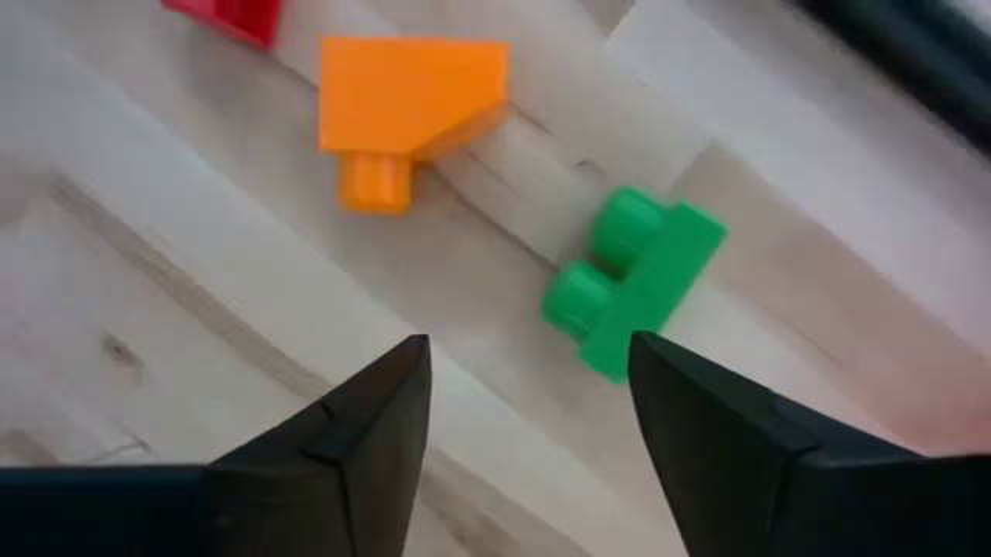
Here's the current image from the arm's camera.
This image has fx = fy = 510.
[request] If the image is revealed gradually from the bottom up, which of the green block at 613,299 or the orange block at 414,92 appears first?
a. the green block
b. the orange block
[reply] a
[request] Starting at the orange block at 414,92 in the picture, which horizontal direction leads away from the green block at 613,299, left or right?
a. left
b. right
[reply] a
[request] To wedge a folded napkin into the gap between the green block at 613,299 and the orange block at 414,92, which side of the green block at 613,299 should it go against, from the camera's view: right or left?
a. right
b. left
[reply] b
